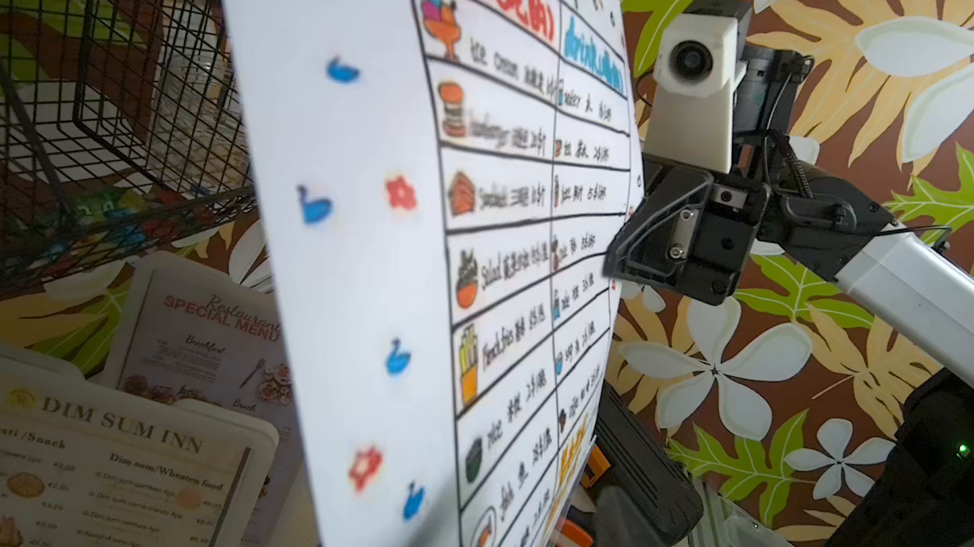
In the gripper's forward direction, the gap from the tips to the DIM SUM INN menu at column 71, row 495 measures 4.1 in.
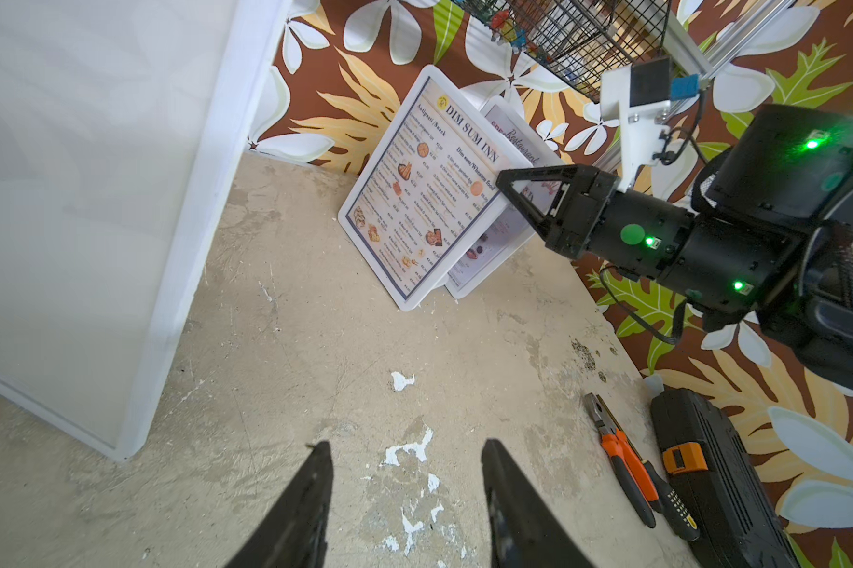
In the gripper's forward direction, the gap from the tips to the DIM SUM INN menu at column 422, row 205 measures 12.5 in.
